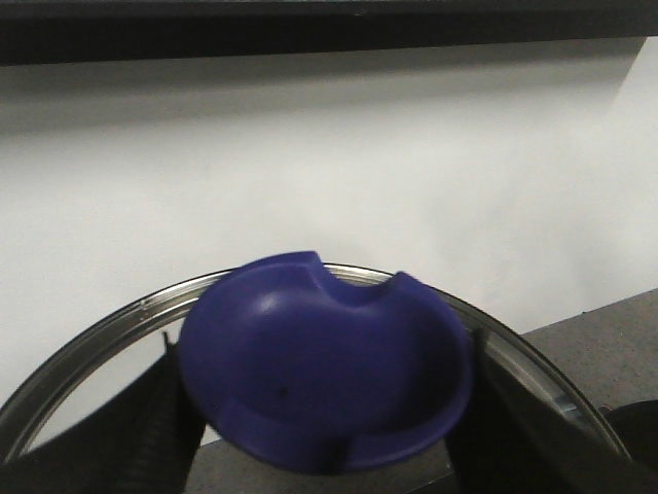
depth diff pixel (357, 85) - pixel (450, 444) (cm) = 19.7
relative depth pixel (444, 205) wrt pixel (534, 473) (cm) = 31.1
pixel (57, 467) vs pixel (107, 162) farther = pixel (107, 162)
